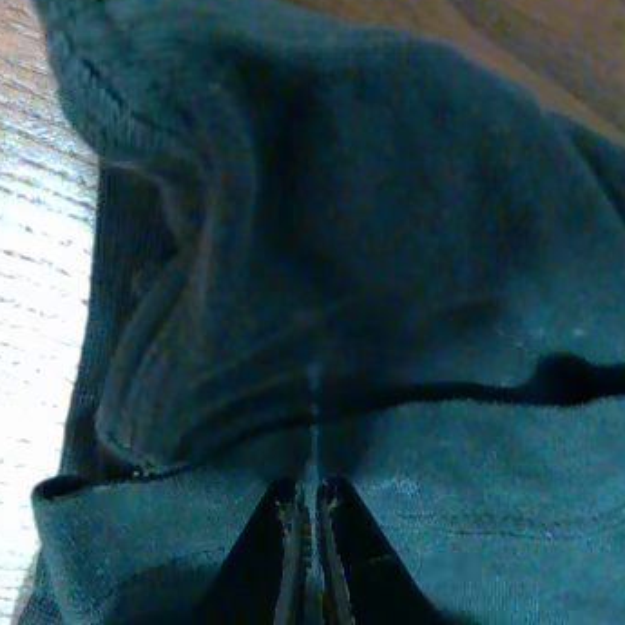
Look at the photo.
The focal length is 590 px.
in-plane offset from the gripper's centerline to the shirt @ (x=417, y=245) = right: 0.018 meters and up: 0.038 meters
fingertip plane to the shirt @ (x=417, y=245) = 0.020 meters
